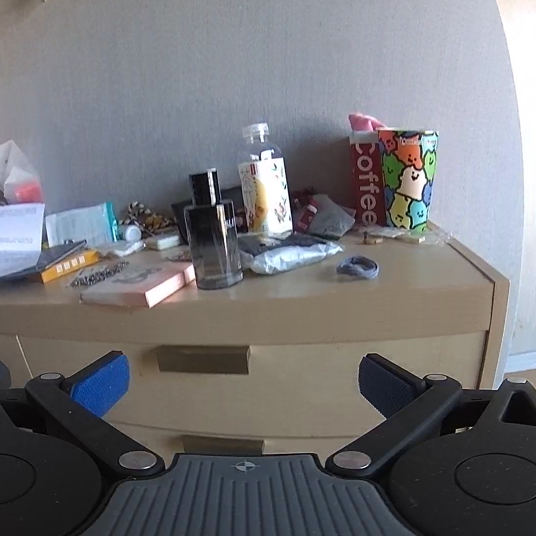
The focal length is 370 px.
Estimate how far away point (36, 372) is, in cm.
43.4
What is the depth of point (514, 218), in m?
0.58
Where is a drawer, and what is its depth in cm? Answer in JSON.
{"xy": [297, 389], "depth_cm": 34.5}
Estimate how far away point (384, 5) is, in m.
0.53
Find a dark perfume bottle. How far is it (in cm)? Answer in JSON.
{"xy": [210, 220], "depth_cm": 35.4}
